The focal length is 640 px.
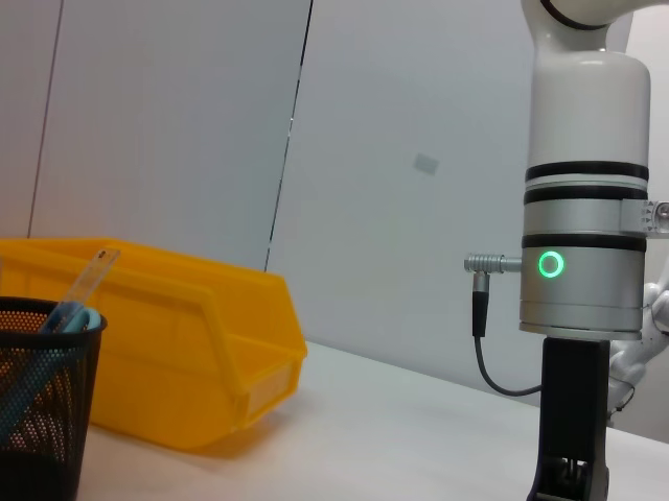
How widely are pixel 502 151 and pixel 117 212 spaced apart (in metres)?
0.464

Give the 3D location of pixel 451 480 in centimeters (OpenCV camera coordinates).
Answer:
(9.6, 17.7, 49.8)

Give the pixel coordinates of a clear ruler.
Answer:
[91,275]

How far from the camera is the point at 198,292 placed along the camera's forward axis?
43.2 cm

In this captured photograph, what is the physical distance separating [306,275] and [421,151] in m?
0.232

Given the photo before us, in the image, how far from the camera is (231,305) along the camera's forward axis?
571 millimetres

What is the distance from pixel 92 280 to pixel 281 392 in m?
0.202

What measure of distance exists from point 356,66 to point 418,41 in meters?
0.087

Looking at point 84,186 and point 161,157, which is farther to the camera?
point 161,157

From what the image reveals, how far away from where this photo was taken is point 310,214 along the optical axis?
88.9 cm

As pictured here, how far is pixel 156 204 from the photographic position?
67.6cm

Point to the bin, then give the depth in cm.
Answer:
(188, 354), 44.4 cm

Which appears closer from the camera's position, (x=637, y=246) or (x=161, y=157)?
(x=637, y=246)

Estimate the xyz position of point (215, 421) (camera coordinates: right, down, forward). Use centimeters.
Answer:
(-7.8, 11.7, 44.4)

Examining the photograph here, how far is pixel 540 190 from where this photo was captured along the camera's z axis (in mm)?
354

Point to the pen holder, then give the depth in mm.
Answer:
(37, 403), 328 mm

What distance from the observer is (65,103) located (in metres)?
0.539

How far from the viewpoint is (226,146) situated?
0.771 metres

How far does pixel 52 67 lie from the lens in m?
0.520

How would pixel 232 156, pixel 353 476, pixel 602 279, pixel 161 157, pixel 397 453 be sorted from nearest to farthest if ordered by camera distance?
1. pixel 602 279
2. pixel 353 476
3. pixel 397 453
4. pixel 161 157
5. pixel 232 156
